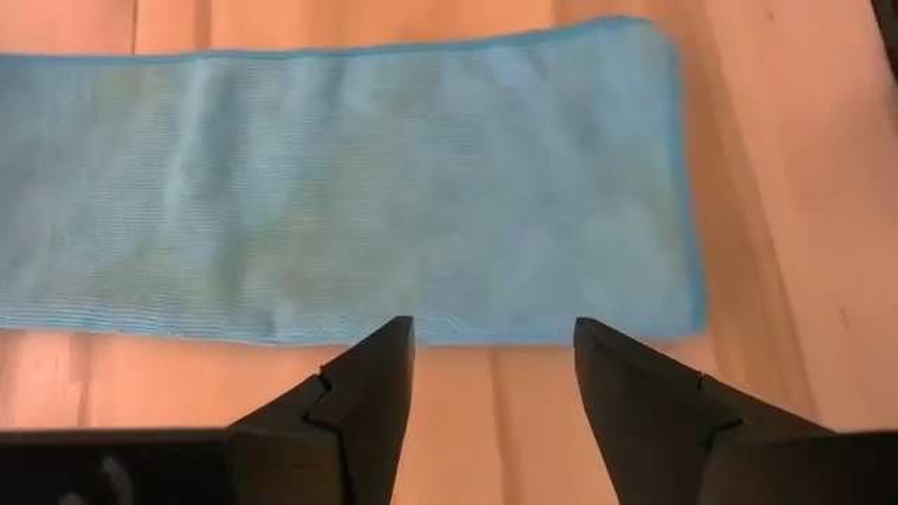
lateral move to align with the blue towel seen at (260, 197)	Left by 10.3 cm.
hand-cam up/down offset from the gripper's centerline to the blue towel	Up by 0.8 cm.
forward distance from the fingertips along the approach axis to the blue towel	11.8 cm.
